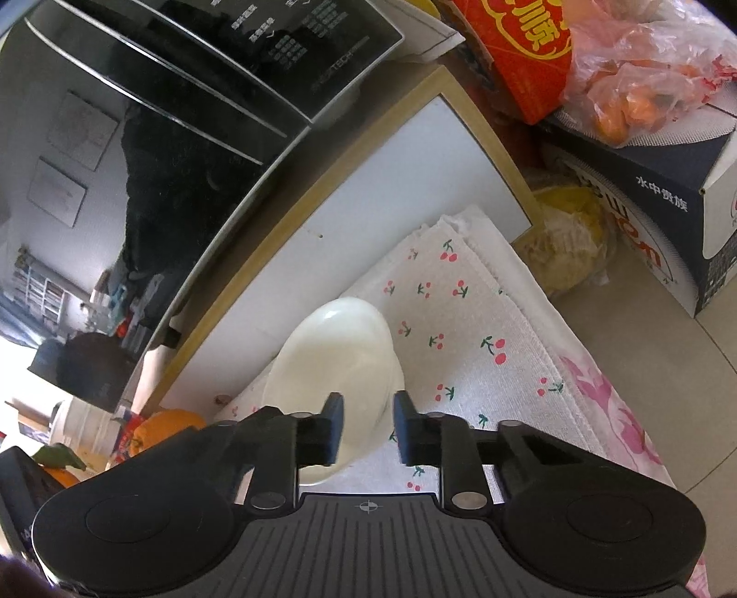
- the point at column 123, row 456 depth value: 32.4 centimeters
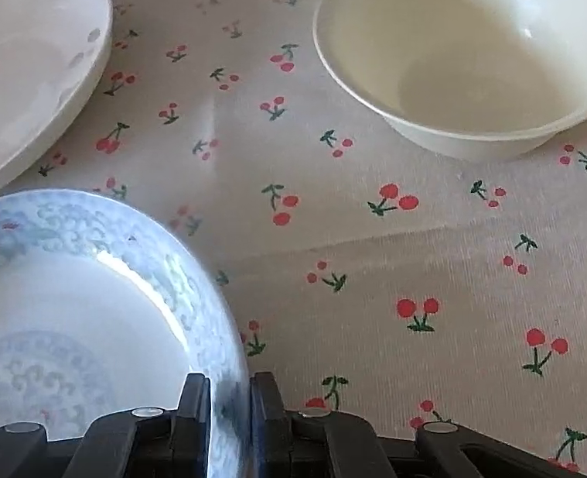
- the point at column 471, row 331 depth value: 17.7 centimeters
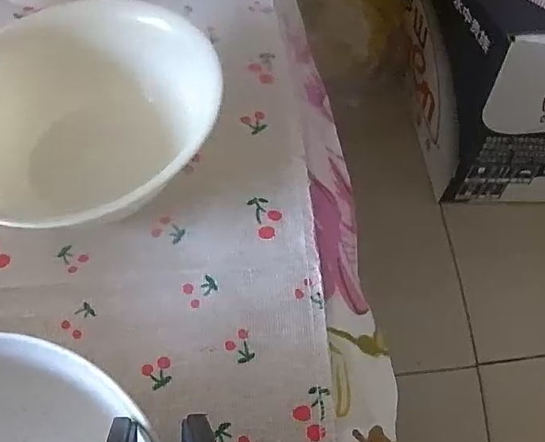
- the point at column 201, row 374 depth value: 19.8 centimeters
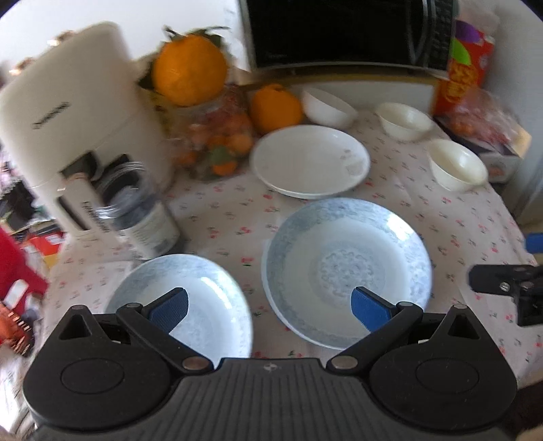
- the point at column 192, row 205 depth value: 35.1 centimeters
